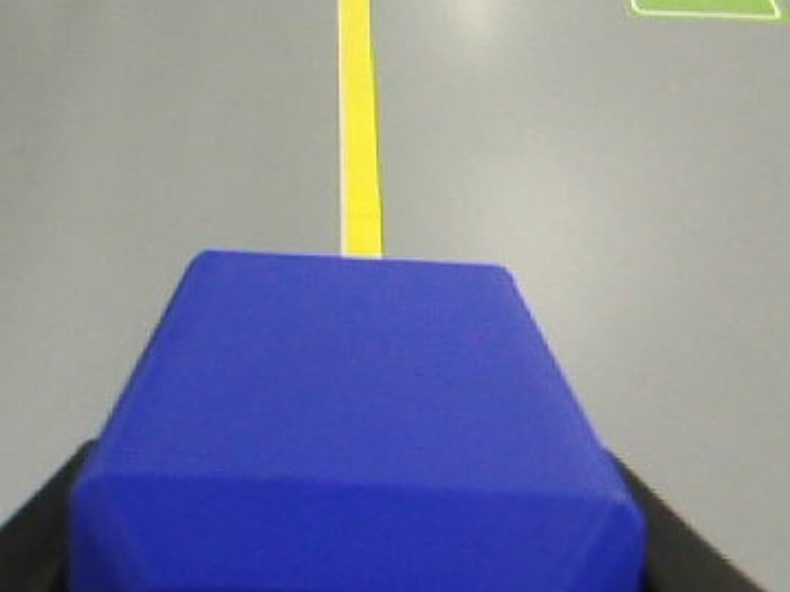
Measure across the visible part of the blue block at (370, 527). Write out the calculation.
Real size ≈ 5.1 cm
Opposite edges: (74, 499), (641, 553)
Apparent size = √((641 − 74)² + (553 − 499)²) = 570 px
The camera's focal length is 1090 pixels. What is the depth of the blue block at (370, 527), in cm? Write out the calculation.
Depth = focal length × real size ÷ apparent size = 1090 × 5.1 ÷ 570 = 9.8 cm
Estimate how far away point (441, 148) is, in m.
1.644
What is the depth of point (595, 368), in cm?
137.4
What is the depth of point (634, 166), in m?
1.648
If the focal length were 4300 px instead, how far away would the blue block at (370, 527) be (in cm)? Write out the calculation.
Depth = focal length × real size ÷ apparent size = 4300 × 5.1 ÷ 570 = 38.5 cm
